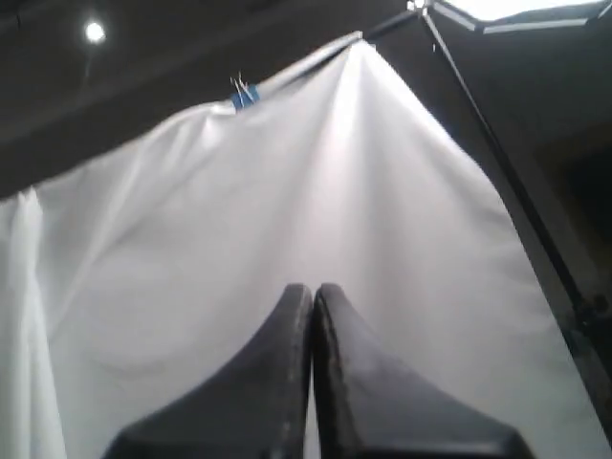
Estimate the distance from the camera to the spot at pixel (167, 389). [inches]
30.3

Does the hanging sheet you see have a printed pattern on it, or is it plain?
It is plain, with only some soft folds and wrinkles.

If you measured from the camera, would the spot at pixel (63, 312) or the spot at pixel (134, 94) be closer?
spot at pixel (63, 312)

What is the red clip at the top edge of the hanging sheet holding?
The clip is blue, not red; it's holding the sheet.

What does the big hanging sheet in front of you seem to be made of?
Fabric

